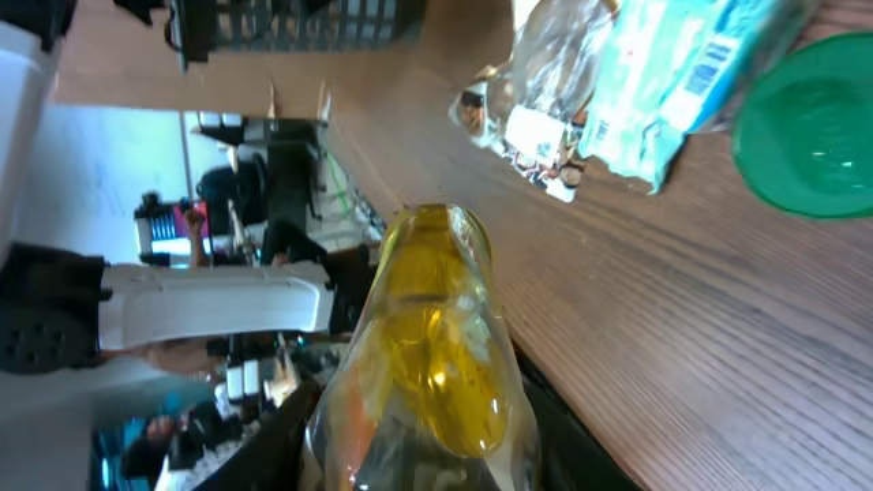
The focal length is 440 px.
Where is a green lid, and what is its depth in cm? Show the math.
Position in the image: (805, 122)
Opposite edges: (802, 49), (802, 214)
Size in pixels = 214 - 49 = 165 px
Actual size ≈ 6.1 cm
Distance = focal length × actual size / size in pixels = 440 × 6.1 / 165 = 16.3 cm
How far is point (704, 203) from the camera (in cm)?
27.8
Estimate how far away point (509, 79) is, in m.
0.38
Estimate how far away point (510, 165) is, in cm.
44.2
